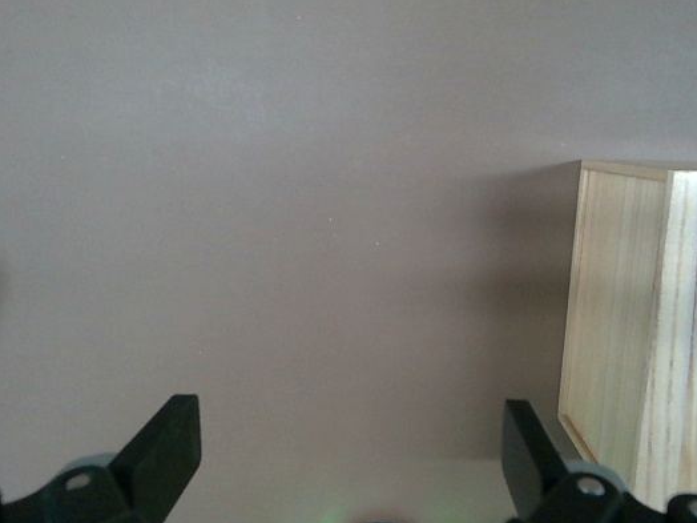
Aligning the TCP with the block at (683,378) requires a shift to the right.
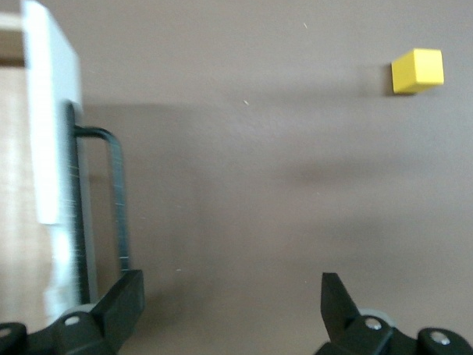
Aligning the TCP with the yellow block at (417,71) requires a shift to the right.
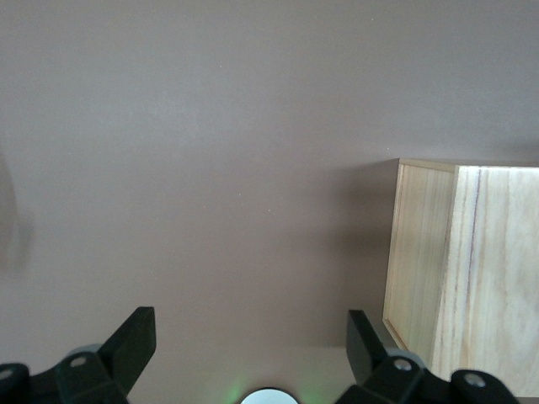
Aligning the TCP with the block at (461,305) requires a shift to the right.
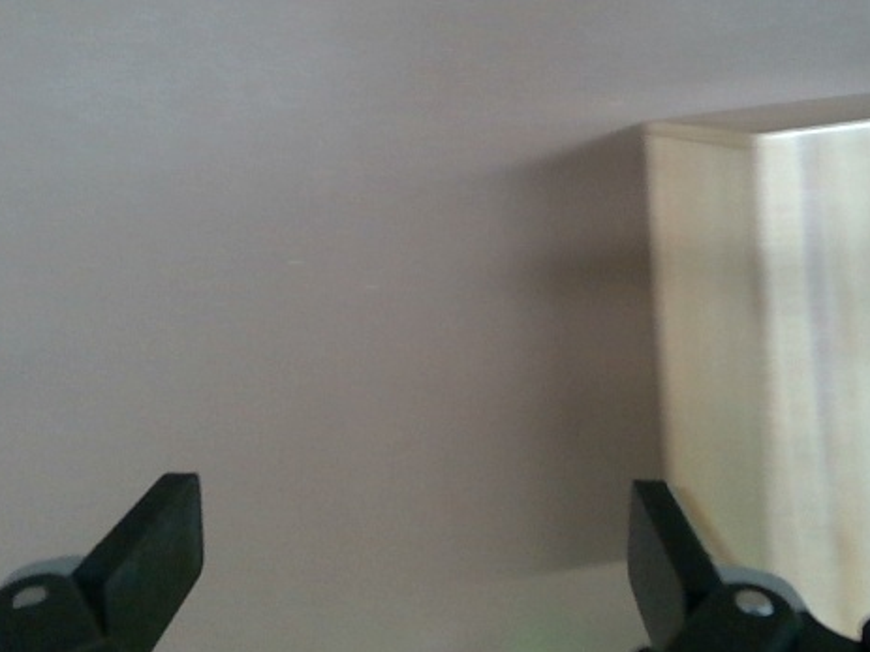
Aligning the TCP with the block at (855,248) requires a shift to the right.
